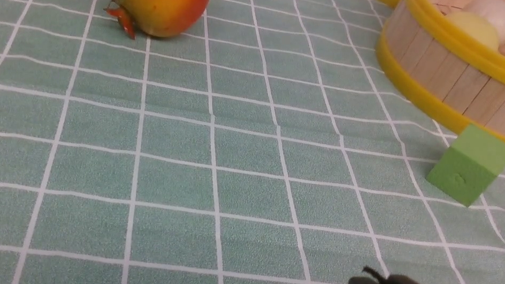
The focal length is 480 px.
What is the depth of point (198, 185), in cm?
28.2
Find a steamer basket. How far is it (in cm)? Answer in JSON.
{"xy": [464, 82], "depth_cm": 37.0}
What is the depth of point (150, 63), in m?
0.356
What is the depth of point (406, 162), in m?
0.344
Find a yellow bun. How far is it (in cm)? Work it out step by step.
Position in the image: (469, 21)
Edges: (455, 11), (498, 42)
Size in pixels = √((498 − 455)² + (42 − 11)²) = 53 px
Real size ≈ 4.3 cm
Distance from the camera = focal length × real size ÷ size in pixels = 480 × 4.3 ÷ 53 = 38.9 cm
